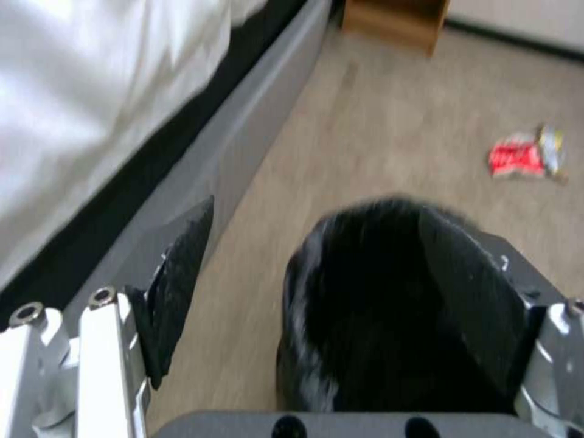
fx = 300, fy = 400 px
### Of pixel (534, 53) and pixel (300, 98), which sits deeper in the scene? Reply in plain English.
Pixel (534, 53) is the more distant one.

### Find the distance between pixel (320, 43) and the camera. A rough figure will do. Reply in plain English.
Its depth is about 112 cm.

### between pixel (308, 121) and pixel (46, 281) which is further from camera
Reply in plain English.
That would be pixel (308, 121).

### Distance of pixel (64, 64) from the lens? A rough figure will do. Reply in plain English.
That's 21 cm.

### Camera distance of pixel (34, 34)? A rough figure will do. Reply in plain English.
The depth is 19 cm.

